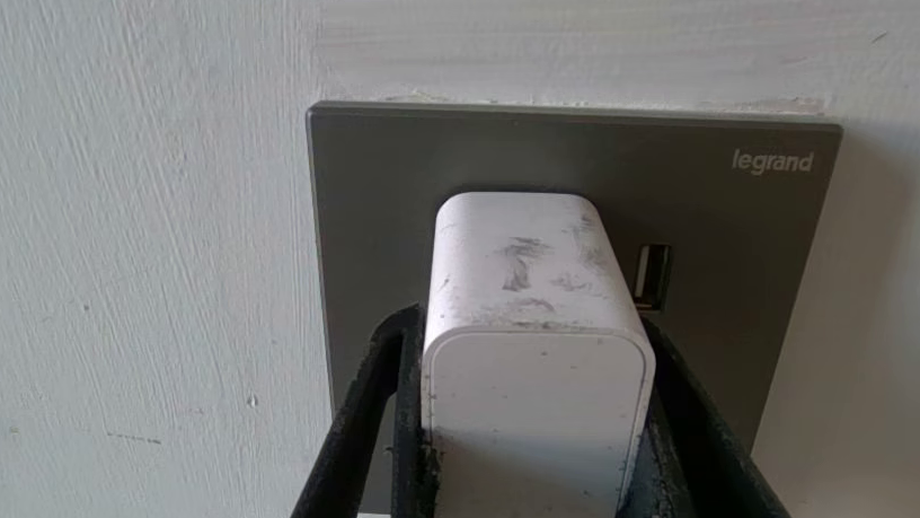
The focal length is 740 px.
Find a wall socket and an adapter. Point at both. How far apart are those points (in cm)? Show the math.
Wall socket: at (408, 173), depth ≈ 13.1 cm
Adapter: at (534, 400), depth ≈ 9.7 cm
Gap across the image ≈ 4.2 cm
Depth gap = 13.1 − 9.7 = 3.4 cm
Straight-line distance = √(gap across the image² + depth gap²) = √(4.2² + 3.4²) = 5.4 cm
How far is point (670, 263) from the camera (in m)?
0.14
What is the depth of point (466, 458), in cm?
10.2
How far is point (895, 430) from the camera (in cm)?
16.5
